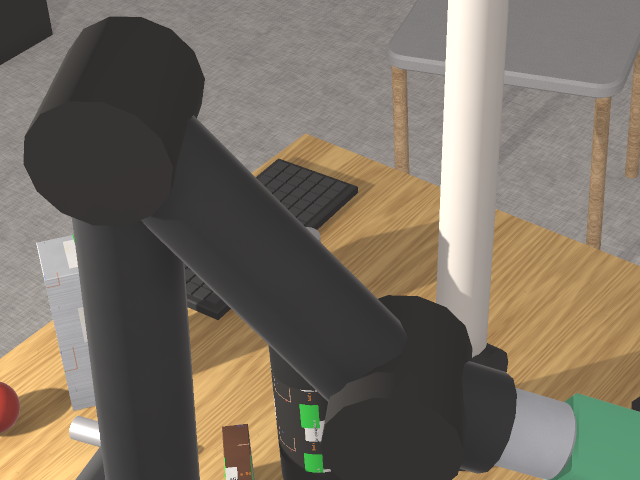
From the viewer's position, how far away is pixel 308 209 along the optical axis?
1.930 meters

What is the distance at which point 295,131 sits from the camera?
338.1cm

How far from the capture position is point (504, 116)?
133.10 inches

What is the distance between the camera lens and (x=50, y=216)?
3177 millimetres

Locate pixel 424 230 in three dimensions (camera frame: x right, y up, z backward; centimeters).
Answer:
(13.3, 1.2, -190.8)

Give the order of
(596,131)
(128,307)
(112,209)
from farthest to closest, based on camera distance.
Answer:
(596,131) > (128,307) > (112,209)

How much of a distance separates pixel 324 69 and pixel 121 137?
272.5 cm

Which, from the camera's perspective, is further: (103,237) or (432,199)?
(432,199)

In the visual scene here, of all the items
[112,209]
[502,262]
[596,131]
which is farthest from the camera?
[596,131]

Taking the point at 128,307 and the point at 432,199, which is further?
the point at 432,199

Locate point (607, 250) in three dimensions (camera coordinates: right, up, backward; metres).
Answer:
(0.572, -0.021, -2.977)

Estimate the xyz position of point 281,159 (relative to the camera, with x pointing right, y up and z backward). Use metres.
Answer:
(-0.052, 0.109, -2.029)

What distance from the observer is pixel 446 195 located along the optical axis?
4.617 feet

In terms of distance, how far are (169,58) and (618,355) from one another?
0.914 meters

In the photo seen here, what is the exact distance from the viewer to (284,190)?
1966mm

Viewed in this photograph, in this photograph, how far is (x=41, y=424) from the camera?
166.8 cm

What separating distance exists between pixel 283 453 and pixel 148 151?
712mm

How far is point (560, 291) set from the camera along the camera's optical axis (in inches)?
70.77

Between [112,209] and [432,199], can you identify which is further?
[432,199]

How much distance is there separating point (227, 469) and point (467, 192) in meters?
0.373

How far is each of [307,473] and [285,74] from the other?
214.2 centimetres

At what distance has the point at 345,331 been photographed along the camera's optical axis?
3.127ft

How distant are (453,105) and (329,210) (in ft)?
1.962
